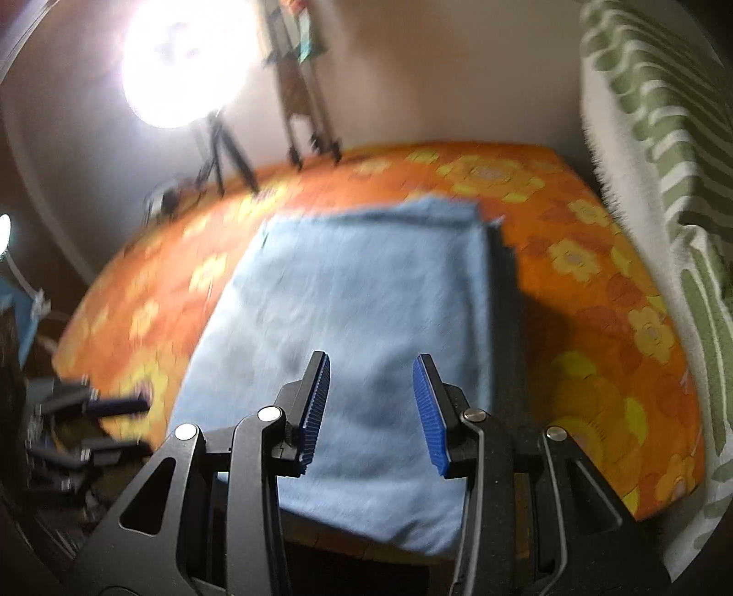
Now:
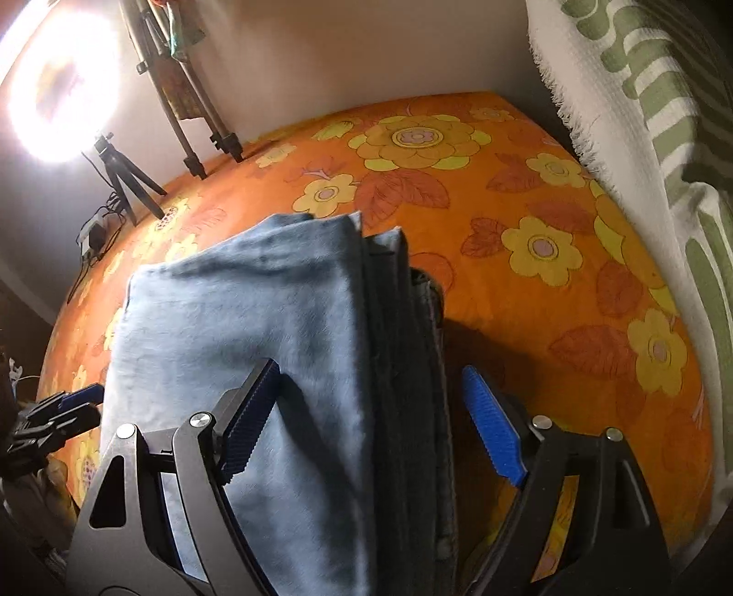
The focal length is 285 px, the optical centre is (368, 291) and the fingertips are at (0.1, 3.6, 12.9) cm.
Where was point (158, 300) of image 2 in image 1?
[302, 245]
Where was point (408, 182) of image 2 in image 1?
[486, 205]
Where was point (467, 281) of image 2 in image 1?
[526, 270]
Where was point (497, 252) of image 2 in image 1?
[545, 257]
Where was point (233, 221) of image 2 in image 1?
[344, 208]
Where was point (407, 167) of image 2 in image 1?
[485, 195]
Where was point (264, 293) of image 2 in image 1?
[414, 250]
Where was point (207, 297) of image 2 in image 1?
[354, 249]
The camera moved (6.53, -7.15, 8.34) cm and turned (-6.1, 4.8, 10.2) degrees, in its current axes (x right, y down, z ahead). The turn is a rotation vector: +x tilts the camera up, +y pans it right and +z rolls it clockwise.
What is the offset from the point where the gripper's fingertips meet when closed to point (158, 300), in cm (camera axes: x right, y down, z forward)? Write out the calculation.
In image 1: (302, 245)
Lens distortion: too large to triangulate
Estimated depth ≈ 16.1 cm
Right of the camera ≈ -14.8 cm
Down from the camera ≈ 0.6 cm
Offset = (right, down, depth) − fingertips = (-14.8, 0.6, 16.1) − (0.1, 3.6, 12.9) = (-14.9, -3.0, 3.2) cm
Between the fingers? no
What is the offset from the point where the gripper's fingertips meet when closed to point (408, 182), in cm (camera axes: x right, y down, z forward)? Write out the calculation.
In image 1: (486, 205)
Lens distortion: too large to triangulate
Estimated depth ≈ 26.5 cm
Right of the camera ≈ 4.0 cm
Down from the camera ≈ -10.8 cm
Offset = (right, down, depth) − fingertips = (4.0, -10.8, 26.5) − (0.1, 3.6, 12.9) = (3.9, -14.4, 13.6) cm
Between the fingers? no
